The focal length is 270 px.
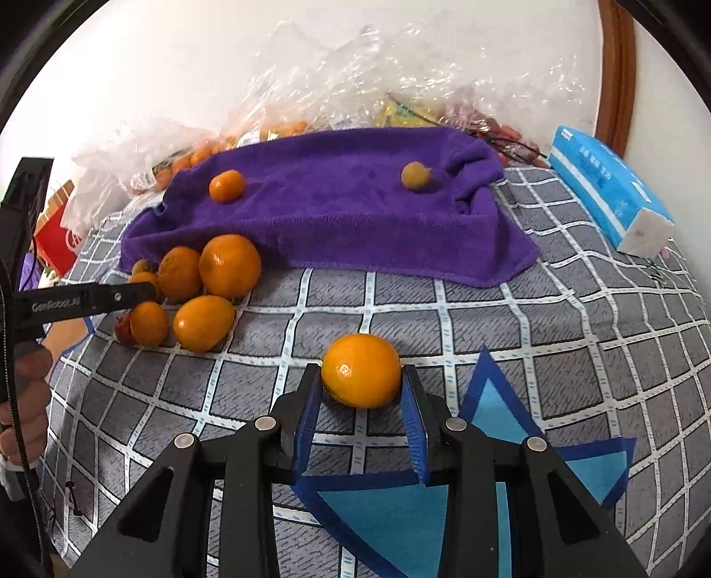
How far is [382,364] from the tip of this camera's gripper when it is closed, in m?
0.029

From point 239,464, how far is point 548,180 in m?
0.333

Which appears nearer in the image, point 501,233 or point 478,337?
point 478,337

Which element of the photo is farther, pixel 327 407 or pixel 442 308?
pixel 442 308

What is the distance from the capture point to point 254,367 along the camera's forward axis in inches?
5.47

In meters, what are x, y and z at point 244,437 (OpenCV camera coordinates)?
(-0.033, 0.038, 0.066)

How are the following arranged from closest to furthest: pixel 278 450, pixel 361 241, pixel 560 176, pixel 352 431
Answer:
pixel 278 450 < pixel 352 431 < pixel 361 241 < pixel 560 176

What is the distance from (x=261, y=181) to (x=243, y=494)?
318 mm

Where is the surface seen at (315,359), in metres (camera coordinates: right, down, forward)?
(-0.024, 0.029, 0.138)

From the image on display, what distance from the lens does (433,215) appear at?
5.91 inches

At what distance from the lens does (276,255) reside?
0.180 metres

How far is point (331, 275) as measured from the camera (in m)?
0.175

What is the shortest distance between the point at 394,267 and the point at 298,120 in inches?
13.25

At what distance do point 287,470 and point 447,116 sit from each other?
37.2 cm

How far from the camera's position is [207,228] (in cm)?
17.4

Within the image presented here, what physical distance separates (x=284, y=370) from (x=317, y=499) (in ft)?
0.223

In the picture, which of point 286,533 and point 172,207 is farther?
point 172,207

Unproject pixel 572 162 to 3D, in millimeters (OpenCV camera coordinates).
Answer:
(225, -150, 198)

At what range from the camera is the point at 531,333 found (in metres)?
0.125

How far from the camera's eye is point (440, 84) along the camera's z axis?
0.839 feet

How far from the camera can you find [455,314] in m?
0.142

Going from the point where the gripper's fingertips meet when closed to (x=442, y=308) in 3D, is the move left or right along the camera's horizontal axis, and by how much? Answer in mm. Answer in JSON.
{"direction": "right", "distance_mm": 44}

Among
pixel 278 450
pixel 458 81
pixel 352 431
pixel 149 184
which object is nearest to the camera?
pixel 278 450

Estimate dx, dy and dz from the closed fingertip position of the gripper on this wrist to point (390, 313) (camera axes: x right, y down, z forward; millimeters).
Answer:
(15, -31, 22)

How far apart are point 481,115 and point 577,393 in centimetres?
34.5

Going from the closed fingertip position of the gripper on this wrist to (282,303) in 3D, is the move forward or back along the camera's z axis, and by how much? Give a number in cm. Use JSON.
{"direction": "forward", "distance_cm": 3.9}

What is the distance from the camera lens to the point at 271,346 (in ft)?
0.480
